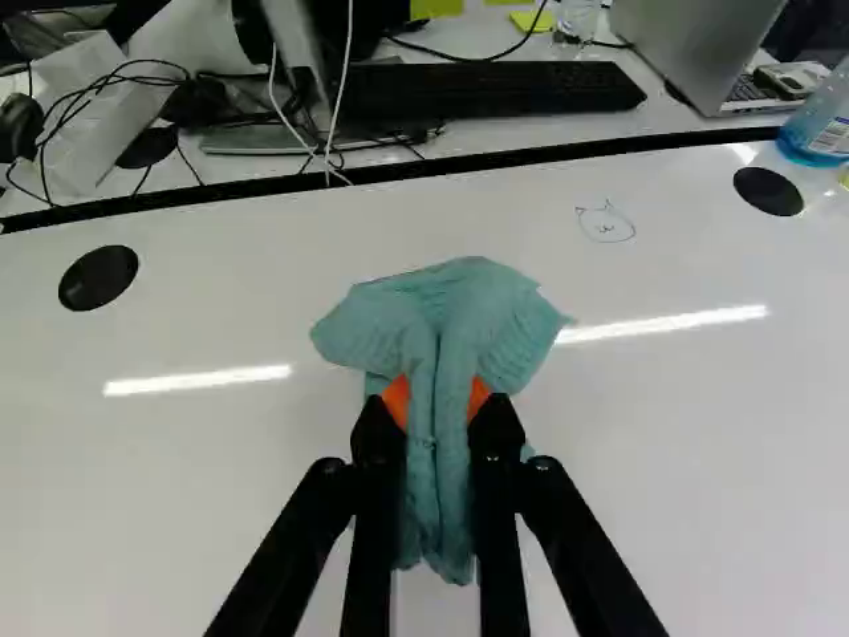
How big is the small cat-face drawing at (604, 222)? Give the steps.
True size ≈ 5.7 cm
Edge pixels: (582, 229), (625, 217)
Size in pixels = √((625 − 582)² + (229 − 217)²) = 45 px
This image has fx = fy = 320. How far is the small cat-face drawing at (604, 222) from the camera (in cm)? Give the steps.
Distance = focal length × true size / size in pixels = 320 × 5.7 / 45 = 40.5 cm
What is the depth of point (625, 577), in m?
0.086
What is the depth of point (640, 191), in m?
0.405
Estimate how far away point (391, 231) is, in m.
0.380
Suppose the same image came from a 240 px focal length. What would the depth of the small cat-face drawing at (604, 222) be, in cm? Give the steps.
Distance = focal length × true size / size in pixels = 240 × 5.7 / 45 = 30.4 cm
